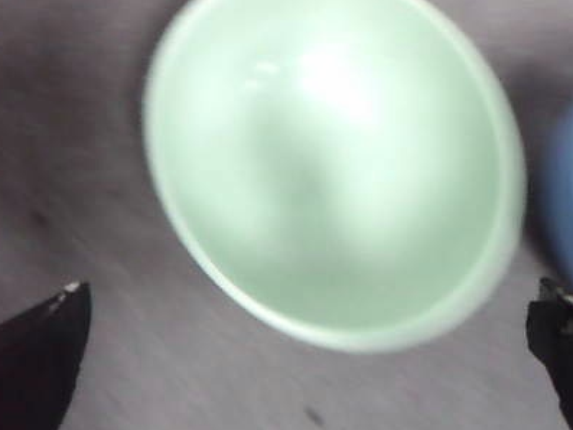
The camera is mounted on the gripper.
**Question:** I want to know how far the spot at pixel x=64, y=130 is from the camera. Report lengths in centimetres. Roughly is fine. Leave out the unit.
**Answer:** 26

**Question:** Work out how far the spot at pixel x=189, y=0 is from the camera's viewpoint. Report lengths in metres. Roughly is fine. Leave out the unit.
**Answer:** 0.29

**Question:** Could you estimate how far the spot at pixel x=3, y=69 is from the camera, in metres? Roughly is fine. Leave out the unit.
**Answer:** 0.26

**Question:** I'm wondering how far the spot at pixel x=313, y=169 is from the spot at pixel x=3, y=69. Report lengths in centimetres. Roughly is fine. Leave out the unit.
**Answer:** 13

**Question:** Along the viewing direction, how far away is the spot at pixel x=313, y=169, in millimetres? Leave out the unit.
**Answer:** 288

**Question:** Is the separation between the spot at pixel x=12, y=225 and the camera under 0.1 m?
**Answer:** nope

